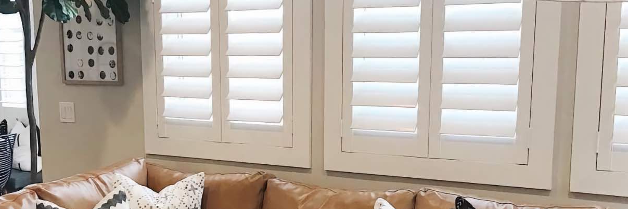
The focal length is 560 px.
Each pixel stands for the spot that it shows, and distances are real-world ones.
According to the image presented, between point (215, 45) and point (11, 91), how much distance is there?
3.44 metres

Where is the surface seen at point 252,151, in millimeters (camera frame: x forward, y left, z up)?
(2438, 271, -203)

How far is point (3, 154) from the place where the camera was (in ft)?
13.4

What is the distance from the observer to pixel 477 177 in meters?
2.11

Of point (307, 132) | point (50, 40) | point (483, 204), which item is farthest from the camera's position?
point (50, 40)

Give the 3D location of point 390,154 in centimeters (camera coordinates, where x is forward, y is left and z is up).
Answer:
(221, -30, -20)

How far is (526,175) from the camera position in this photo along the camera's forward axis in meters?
2.04

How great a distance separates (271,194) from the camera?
2.21 meters

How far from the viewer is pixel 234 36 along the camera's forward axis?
2380mm

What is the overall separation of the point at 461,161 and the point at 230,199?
36.0 inches

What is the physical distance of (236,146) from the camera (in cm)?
246

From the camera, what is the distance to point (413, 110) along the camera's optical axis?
2.14 metres

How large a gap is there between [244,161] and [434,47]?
0.97 m

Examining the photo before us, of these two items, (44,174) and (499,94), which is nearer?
(499,94)

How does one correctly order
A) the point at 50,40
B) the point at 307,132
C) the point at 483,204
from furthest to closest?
the point at 50,40 → the point at 307,132 → the point at 483,204

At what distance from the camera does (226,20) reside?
2.37 m

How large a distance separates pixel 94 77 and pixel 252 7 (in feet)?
2.97

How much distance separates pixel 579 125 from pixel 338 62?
2.97ft

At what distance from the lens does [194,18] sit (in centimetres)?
243

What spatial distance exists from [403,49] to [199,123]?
3.25 feet

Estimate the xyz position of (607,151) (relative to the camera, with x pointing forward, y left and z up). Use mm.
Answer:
(1944, -1015, -161)

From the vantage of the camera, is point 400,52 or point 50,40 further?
point 50,40

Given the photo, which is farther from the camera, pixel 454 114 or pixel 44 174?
pixel 44 174
